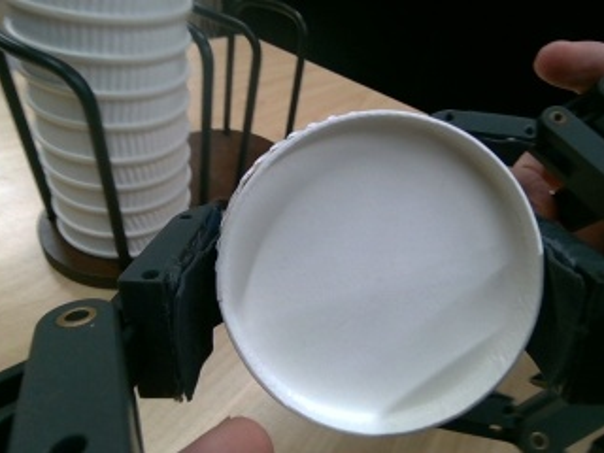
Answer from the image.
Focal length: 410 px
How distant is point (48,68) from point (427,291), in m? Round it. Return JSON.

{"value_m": 0.17}

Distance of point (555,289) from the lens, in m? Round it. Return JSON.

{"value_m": 0.08}

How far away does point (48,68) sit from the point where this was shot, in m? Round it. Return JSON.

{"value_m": 0.17}

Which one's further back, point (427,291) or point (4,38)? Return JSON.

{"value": "point (4,38)"}

